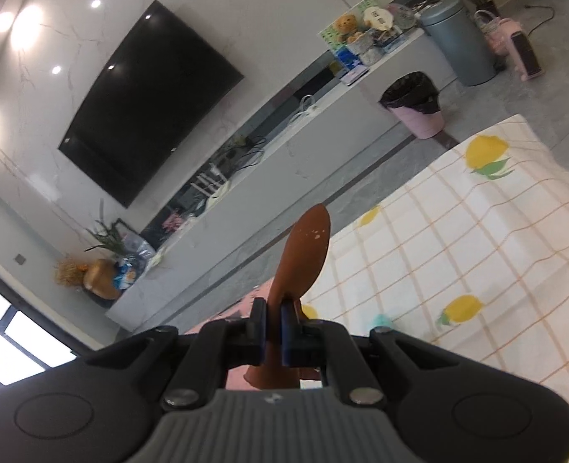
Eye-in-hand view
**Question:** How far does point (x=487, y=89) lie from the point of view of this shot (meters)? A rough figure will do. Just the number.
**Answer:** 1.1

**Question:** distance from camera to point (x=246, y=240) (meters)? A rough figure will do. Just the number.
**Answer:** 1.9

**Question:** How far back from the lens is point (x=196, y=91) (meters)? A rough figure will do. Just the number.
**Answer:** 1.5

